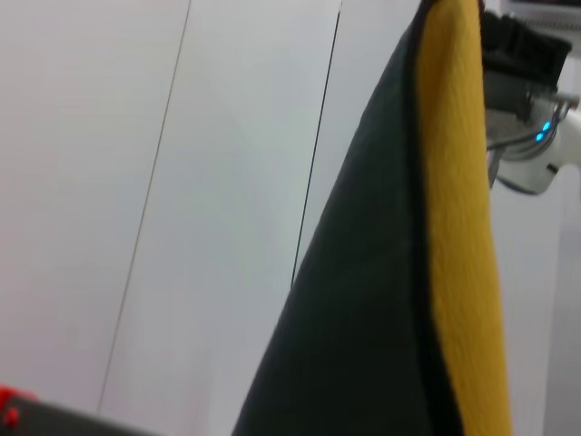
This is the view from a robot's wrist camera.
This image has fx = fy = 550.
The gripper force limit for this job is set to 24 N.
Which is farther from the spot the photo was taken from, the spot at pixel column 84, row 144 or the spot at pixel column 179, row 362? spot at pixel column 179, row 362
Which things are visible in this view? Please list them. Visible are a dark and yellow fabric-like item, pale panels, part of a white and dark device with a blue light, and a dark and red object at the lower left edge.
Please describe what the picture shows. The picture shows a dark, fabric-like item with a yellow side hanging in front of pale panels, with part of a robot-like device at the upper right.
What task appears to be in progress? The task is not certain, but it appears to involve handling a piece of fabric-like material.
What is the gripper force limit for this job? 24 N
